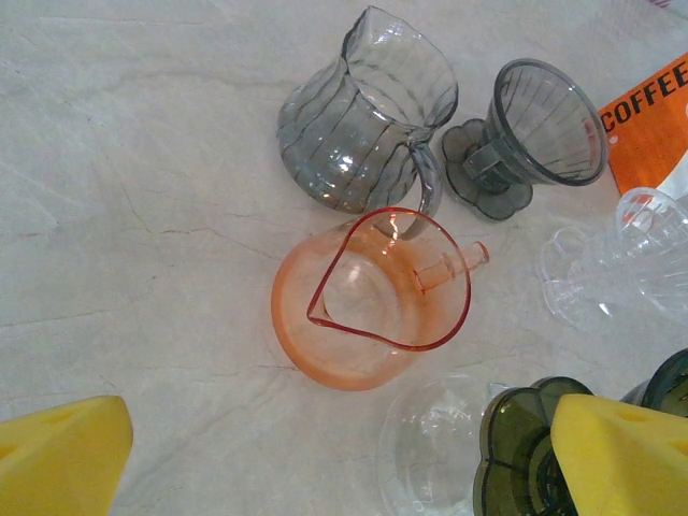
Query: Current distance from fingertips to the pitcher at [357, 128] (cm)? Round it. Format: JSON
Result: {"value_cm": 19}
